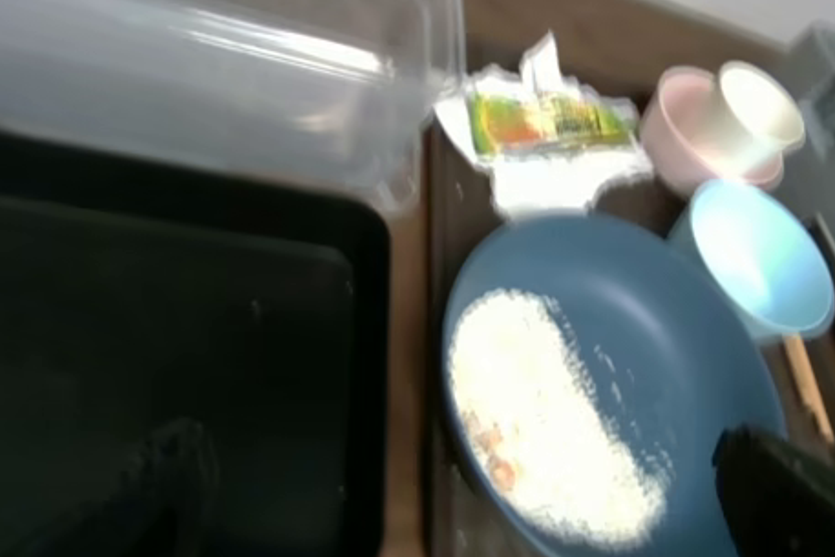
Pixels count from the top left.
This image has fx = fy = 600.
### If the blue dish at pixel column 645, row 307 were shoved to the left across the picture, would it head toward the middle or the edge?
the middle

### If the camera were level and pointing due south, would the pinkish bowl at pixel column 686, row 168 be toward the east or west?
west

